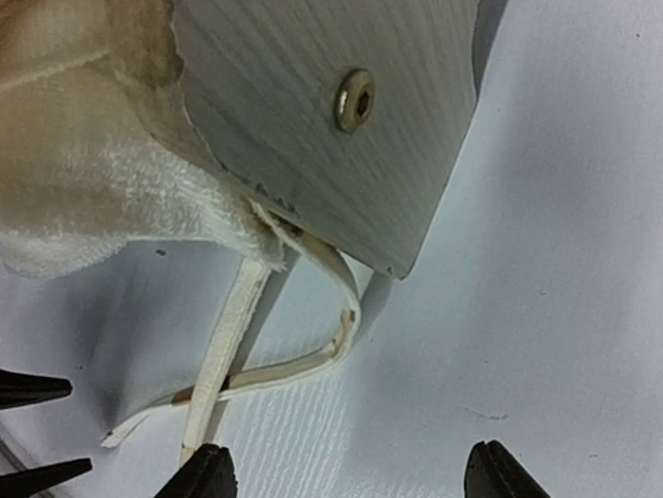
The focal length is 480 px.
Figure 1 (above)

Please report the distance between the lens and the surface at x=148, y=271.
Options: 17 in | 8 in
8 in
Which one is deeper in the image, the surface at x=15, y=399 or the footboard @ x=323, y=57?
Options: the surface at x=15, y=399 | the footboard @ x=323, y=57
the surface at x=15, y=399
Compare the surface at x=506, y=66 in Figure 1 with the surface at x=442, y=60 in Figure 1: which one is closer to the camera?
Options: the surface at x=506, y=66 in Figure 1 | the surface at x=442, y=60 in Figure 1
the surface at x=442, y=60 in Figure 1
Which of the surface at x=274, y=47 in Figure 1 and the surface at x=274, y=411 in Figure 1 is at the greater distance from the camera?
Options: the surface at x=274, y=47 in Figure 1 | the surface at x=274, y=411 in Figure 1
the surface at x=274, y=411 in Figure 1
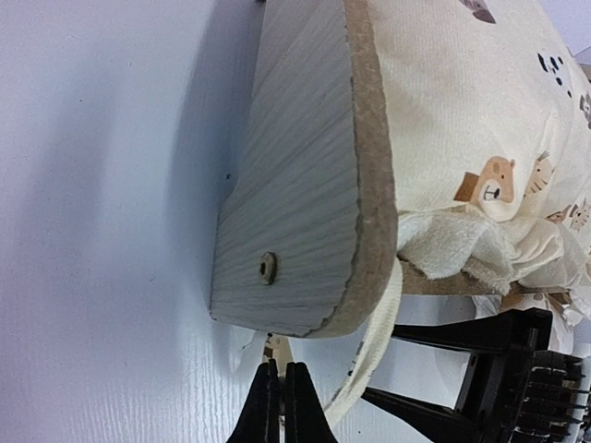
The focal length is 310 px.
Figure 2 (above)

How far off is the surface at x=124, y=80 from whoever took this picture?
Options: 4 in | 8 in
8 in
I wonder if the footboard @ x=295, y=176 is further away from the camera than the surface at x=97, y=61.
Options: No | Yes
No
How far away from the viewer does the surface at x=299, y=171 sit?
4 in
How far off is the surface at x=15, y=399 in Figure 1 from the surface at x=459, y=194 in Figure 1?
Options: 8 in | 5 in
8 in
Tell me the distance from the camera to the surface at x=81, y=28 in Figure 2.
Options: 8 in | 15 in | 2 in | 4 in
8 in
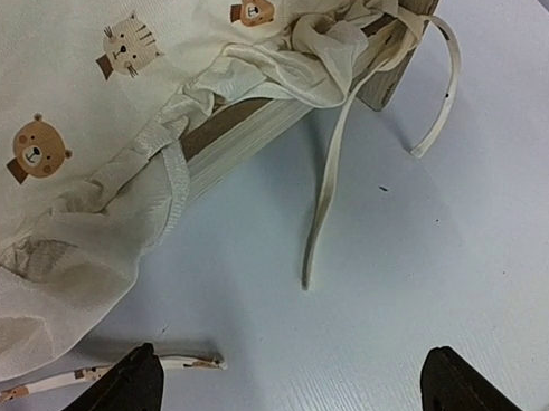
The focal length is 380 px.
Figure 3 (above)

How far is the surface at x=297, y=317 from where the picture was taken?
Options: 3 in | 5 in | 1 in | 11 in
11 in
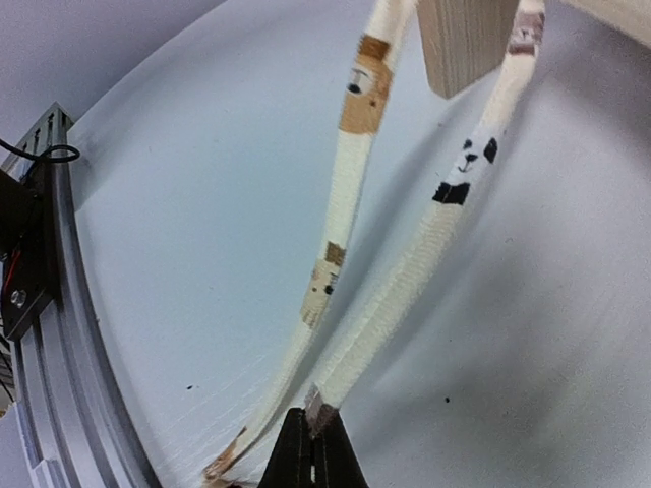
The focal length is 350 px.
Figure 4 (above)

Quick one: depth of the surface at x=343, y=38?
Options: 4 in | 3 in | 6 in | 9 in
9 in
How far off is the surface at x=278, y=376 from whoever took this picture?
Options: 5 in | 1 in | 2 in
5 in
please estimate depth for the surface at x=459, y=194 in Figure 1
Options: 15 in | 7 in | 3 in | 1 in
7 in
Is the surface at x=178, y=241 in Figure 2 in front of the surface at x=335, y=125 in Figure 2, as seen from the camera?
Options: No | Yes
No
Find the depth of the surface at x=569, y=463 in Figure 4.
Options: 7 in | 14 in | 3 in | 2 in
3 in
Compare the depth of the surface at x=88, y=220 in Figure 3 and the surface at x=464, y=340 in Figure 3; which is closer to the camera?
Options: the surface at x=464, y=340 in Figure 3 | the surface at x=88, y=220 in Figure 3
the surface at x=88, y=220 in Figure 3
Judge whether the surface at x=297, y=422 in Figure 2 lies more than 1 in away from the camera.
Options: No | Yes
Yes
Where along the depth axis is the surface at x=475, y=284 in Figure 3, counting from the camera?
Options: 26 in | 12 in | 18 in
12 in
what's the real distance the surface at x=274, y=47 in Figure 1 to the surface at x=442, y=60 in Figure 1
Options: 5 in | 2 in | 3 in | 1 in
3 in
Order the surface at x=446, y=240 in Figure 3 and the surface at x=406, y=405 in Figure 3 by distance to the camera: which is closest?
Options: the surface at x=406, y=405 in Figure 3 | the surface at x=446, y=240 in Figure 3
the surface at x=406, y=405 in Figure 3
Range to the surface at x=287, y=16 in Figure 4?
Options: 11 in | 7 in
11 in
